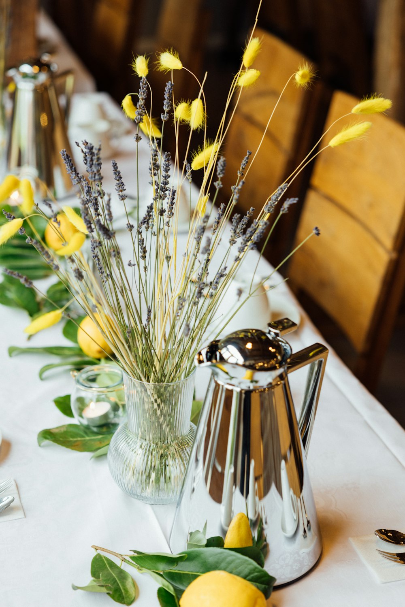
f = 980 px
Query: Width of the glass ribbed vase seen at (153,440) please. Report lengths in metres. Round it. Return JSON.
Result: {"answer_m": 0.08}
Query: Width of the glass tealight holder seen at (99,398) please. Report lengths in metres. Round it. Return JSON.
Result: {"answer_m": 0.08}
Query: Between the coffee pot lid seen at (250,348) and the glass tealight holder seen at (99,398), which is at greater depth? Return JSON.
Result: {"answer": "glass tealight holder"}
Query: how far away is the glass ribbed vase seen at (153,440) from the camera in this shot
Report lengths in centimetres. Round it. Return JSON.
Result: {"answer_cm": 97}
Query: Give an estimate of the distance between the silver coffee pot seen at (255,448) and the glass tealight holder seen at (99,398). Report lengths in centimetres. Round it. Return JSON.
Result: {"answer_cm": 27}
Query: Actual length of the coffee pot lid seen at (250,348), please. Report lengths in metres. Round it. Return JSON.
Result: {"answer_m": 0.09}
